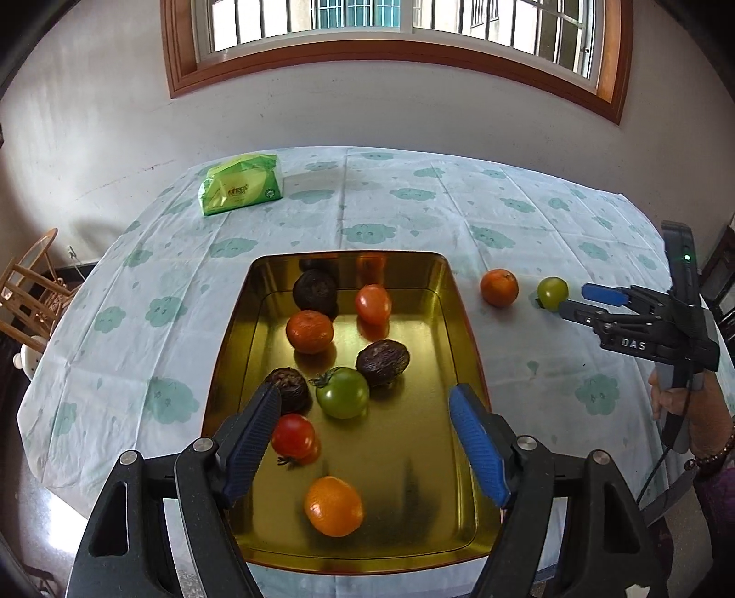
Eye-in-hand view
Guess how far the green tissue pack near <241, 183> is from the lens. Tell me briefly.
The camera is 0.371 m from the green tissue pack near <241, 183>.
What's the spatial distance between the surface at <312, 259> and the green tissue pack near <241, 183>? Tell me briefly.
roughly 0.242 m
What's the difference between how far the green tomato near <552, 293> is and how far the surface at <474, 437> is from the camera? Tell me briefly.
It's 0.162 m farther away.
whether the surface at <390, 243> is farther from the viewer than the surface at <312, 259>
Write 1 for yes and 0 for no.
1
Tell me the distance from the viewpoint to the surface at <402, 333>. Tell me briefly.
Estimated at 0.248 m.
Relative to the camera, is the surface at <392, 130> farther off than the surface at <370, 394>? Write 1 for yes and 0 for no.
1
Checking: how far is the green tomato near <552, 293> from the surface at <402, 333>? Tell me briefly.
Approximately 0.166 m.
